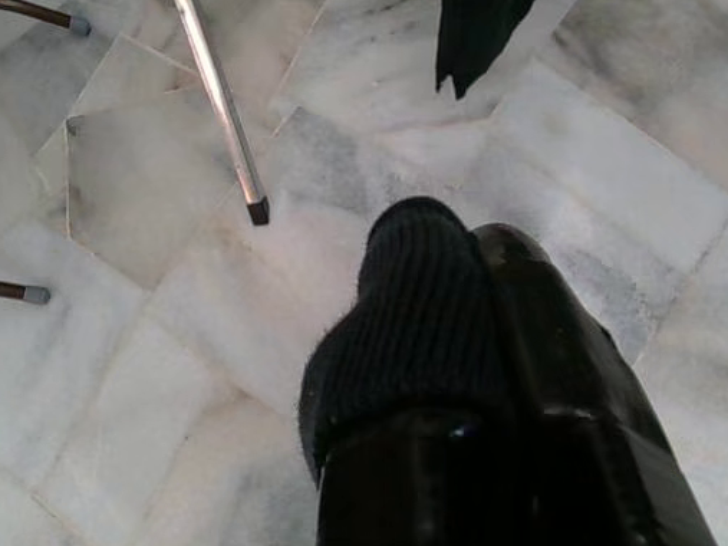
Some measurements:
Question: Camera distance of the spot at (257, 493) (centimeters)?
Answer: The depth is 66.8 cm.

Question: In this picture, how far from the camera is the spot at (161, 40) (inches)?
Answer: 35.2 in.

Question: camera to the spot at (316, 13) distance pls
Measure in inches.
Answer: Estimated at 33.8 in.

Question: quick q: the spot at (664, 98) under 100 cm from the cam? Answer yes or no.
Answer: yes

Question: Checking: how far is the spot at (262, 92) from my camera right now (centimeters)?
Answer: Maybe 83.2 cm.

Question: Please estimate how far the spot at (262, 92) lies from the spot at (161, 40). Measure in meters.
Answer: Approximately 0.203 m.

